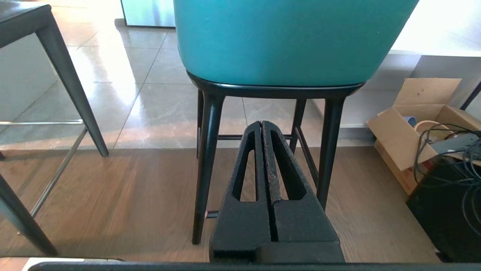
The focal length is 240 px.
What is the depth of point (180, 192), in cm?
90.2
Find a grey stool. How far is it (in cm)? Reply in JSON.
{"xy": [27, 19], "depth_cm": 57.9}
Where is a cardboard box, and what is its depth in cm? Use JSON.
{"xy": [423, 98], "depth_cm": 102.4}
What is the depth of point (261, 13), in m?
0.317
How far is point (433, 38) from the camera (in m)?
1.010
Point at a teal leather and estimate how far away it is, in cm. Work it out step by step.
Position in the image: (264, 42)
Opposite edges: (178, 43), (393, 43)
Apparent size = 393 − 178 = 215 px
True size ≈ 34.2 cm
Distance = focal length × true size ÷ apparent size = 240 × 34.2 ÷ 215 = 38.2 cm
